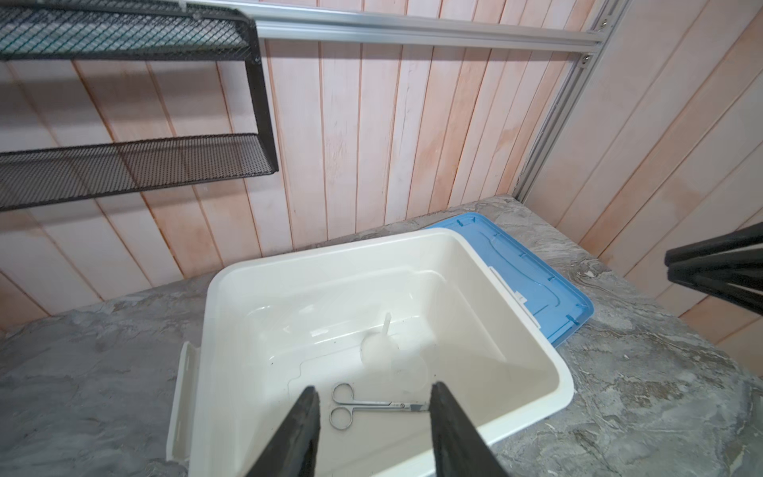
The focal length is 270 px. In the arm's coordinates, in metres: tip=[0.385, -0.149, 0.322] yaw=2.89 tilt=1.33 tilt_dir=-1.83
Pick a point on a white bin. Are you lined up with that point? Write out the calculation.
White bin: at (292, 312)
Going straight down, the gripper lands: below the image
Gap right in the image ≈ -0.098 m
Gap up in the image ≈ 0.191 m
Image right, in the arm's axes = (cos(yaw), sin(yaw)) = (cos(2.89), sin(2.89)) = (-0.969, 0.249)
Image up, in the arm's axes = (-sin(yaw), cos(yaw)) = (-0.249, -0.969)
Move = gap right * image right + gap up * image up = -0.098 * (-0.969, 0.249) + 0.191 * (-0.249, -0.969) = (0.047, -0.209) m
Target = tip + move = (0.385, -0.149) + (0.047, -0.209) = (0.432, -0.358) m
Length of the move = sqrt(0.047^2 + (-0.209)^2) = 0.214 m
Lined up (within 0.02 m)? 0.214 >= 0.02, so no
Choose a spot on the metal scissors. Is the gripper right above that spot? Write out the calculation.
Metal scissors: at (348, 406)
Going straight down, the gripper lands: below the image
Gap right in the image ≈ -0.014 m
Gap up in the image ≈ 0.109 m
Image right, in the arm's axes = (cos(yaw), sin(yaw)) = (cos(2.89), sin(2.89)) = (-0.969, 0.249)
Image up, in the arm's axes = (-sin(yaw), cos(yaw)) = (-0.249, -0.969)
Move = gap right * image right + gap up * image up = -0.014 * (-0.969, 0.249) + 0.109 * (-0.249, -0.969) = (-0.014, -0.109) m
Target = tip + move = (0.385, -0.149) + (-0.014, -0.109) = (0.371, -0.258) m
Length of the move = sqrt((-0.014)^2 + (-0.109)^2) = 0.110 m
Lined up (within 0.02 m)? 0.110 >= 0.02, so no
